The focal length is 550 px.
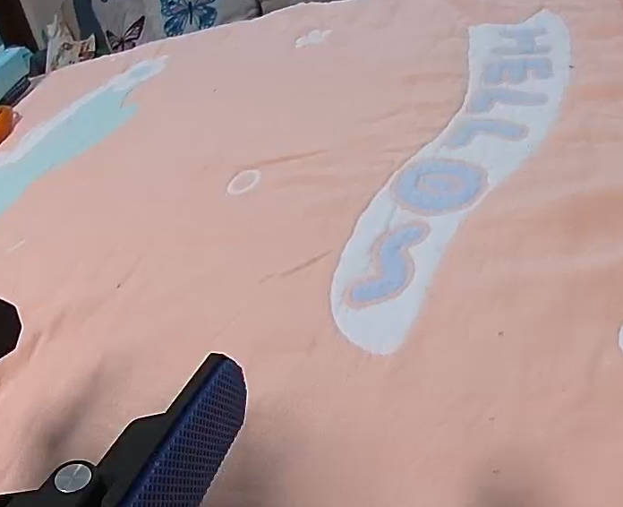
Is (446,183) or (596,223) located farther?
(446,183)

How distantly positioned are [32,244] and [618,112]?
0.47 meters

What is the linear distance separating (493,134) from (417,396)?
0.20m

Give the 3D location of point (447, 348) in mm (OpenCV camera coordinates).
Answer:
(58, 42, 235)

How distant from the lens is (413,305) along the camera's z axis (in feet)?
0.85

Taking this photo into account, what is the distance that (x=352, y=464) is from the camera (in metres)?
0.21

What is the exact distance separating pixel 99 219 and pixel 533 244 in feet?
1.08

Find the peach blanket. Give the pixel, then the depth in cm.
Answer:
[302,254], 31.2 cm

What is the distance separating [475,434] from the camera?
0.656ft

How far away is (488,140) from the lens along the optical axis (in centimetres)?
33.9

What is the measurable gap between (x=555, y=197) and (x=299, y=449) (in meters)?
0.19

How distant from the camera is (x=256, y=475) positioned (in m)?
0.22

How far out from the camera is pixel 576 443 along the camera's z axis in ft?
0.59

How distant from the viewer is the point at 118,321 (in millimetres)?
321

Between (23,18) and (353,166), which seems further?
(23,18)

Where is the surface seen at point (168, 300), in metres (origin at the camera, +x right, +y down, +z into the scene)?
(-0.086, 0.028, 0.320)

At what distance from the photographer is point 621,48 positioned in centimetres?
37.4

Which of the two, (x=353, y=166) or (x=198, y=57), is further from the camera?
(x=198, y=57)
